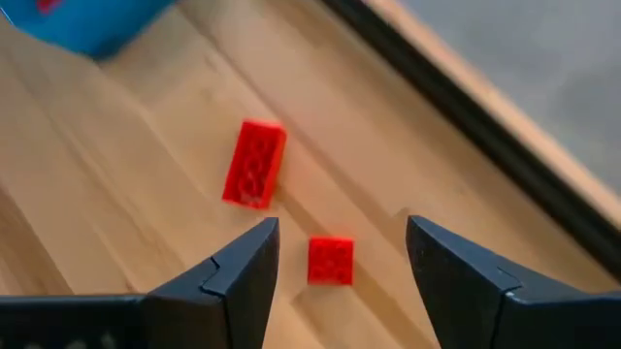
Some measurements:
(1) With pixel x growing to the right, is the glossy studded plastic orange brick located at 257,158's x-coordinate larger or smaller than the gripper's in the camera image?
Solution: smaller
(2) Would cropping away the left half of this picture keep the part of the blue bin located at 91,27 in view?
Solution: no
